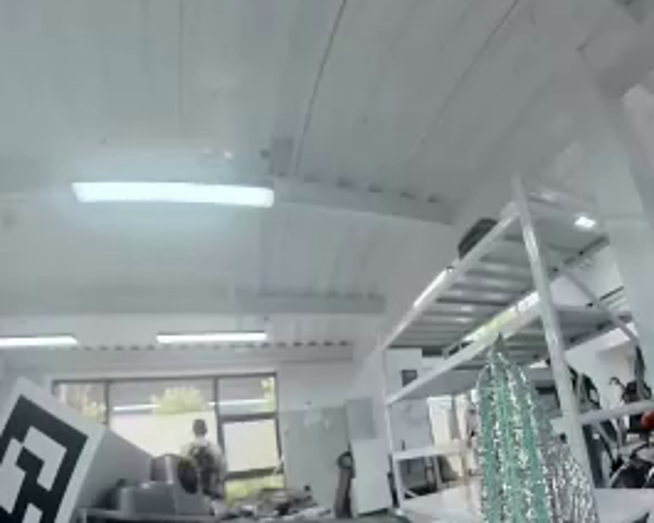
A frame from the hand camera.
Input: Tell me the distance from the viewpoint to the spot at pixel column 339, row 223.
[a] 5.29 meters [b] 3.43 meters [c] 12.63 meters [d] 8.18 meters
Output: b
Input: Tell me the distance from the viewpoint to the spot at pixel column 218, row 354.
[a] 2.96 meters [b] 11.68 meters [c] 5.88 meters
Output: c
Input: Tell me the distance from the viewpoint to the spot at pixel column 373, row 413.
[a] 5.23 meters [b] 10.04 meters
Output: a
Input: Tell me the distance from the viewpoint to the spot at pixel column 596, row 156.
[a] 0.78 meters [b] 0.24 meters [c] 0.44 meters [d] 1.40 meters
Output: d
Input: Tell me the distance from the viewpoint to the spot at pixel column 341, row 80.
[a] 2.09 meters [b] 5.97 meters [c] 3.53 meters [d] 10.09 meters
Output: a
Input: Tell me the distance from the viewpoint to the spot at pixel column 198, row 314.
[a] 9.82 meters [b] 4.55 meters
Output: b
